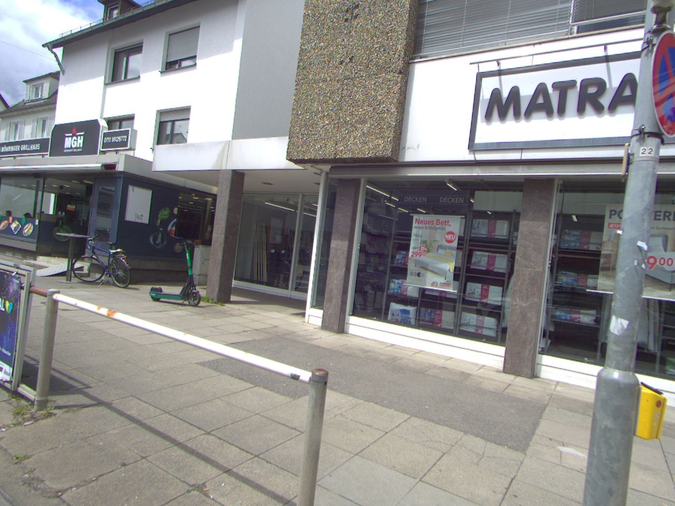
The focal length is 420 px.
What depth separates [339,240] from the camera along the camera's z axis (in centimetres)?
757

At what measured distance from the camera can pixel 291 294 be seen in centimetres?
1148

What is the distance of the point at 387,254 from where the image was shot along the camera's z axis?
972 cm

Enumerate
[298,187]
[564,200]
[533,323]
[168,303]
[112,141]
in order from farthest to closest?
[112,141]
[298,187]
[168,303]
[564,200]
[533,323]

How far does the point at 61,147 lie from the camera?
42.2 ft

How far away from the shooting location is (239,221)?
955 cm

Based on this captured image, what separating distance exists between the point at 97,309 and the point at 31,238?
792 cm

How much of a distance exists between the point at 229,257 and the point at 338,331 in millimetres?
3378

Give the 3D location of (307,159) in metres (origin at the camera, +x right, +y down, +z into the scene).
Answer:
(-0.51, -1.58, 7.37)

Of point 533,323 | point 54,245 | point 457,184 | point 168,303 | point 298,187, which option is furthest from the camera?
point 54,245

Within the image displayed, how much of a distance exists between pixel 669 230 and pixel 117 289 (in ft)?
35.0

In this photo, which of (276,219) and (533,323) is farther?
(276,219)

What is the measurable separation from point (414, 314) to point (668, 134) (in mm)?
6205

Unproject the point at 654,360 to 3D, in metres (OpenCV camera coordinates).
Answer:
(5.55, 1.80, 6.95)

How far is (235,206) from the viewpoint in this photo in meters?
9.46

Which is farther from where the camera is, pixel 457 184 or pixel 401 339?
pixel 457 184

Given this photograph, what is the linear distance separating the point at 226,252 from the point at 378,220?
11.4 feet

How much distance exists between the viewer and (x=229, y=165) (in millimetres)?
9330

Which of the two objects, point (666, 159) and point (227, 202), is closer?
point (666, 159)

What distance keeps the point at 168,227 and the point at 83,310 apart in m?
4.93

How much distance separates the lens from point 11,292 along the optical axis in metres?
3.56

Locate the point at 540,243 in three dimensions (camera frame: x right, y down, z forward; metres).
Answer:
(2.83, -0.13, 5.67)

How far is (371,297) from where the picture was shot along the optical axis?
30.4 ft
